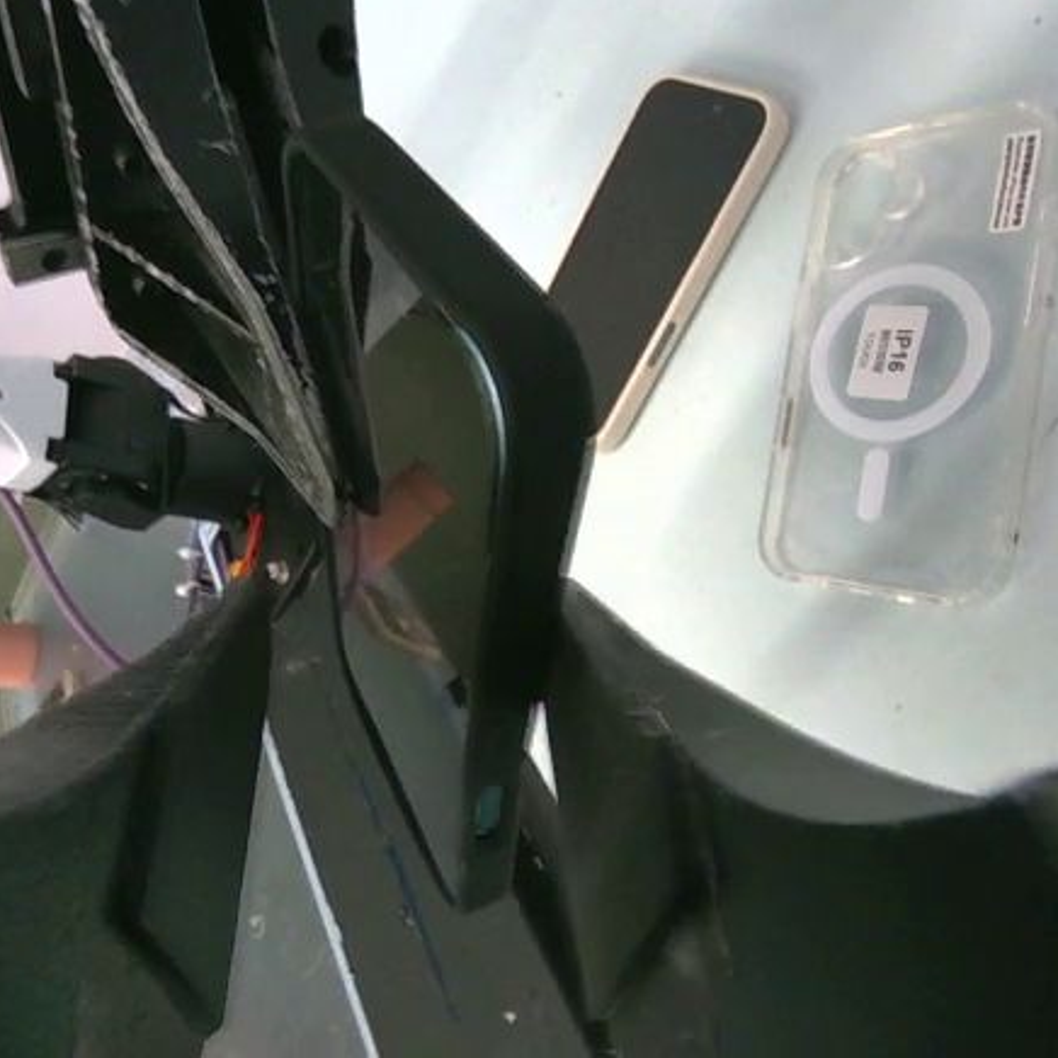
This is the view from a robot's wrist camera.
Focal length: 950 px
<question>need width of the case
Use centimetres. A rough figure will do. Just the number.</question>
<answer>8</answer>
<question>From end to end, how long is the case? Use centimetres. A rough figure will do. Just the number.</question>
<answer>15</answer>
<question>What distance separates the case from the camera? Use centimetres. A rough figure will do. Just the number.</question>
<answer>29</answer>
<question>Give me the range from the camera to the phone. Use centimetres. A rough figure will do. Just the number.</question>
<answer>37</answer>
